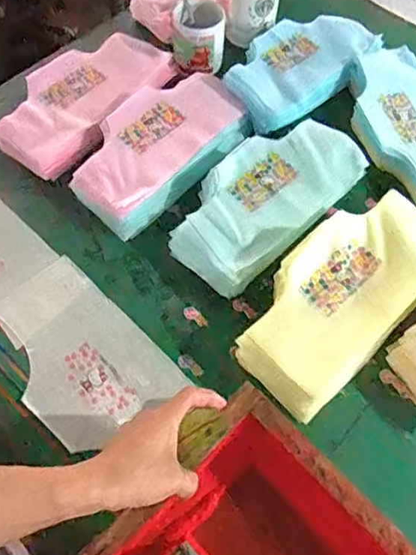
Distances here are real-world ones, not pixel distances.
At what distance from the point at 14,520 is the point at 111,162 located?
0.460 metres

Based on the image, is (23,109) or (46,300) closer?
(46,300)

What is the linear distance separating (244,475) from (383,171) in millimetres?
472

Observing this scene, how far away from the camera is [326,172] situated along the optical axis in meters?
0.719

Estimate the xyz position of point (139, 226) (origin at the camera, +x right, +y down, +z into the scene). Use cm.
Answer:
(-9.3, -7.0, 70.7)

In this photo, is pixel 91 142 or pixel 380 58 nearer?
pixel 91 142

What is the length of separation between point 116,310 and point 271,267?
20.8 cm

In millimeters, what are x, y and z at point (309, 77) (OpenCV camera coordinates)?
(163, -319, 815)

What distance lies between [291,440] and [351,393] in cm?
12.5

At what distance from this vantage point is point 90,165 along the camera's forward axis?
2.343 feet

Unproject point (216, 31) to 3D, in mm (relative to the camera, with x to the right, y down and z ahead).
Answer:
(13, -387, 799)

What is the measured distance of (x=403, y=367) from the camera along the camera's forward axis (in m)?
0.618

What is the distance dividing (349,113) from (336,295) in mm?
347

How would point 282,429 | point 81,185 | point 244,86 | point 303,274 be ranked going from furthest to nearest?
point 244,86 → point 81,185 → point 303,274 → point 282,429

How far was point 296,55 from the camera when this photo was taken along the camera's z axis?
2.730 feet

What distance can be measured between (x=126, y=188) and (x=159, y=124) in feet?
0.418

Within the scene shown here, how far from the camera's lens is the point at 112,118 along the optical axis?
2.473ft

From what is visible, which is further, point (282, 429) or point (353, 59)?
point (353, 59)

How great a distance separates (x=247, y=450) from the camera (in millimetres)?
570

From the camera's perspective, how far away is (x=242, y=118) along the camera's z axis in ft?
2.527

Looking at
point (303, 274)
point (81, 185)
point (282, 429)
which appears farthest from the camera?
point (81, 185)

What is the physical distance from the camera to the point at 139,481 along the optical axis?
0.458m

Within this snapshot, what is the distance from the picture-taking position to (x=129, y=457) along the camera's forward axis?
46.3 cm
